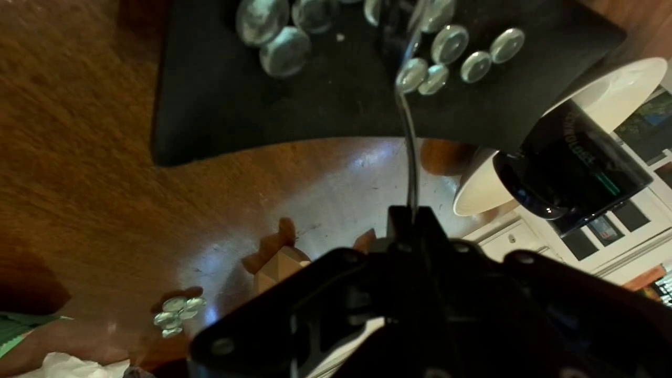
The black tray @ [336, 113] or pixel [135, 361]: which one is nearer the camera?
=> the black tray @ [336, 113]
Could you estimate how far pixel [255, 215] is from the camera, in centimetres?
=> 27.2 centimetres
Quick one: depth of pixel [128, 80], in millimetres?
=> 143 millimetres
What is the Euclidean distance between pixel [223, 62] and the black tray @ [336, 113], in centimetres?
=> 6.9 centimetres
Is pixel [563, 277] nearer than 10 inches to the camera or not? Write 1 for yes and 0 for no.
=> 1
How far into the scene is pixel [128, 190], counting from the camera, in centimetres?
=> 19.1 centimetres
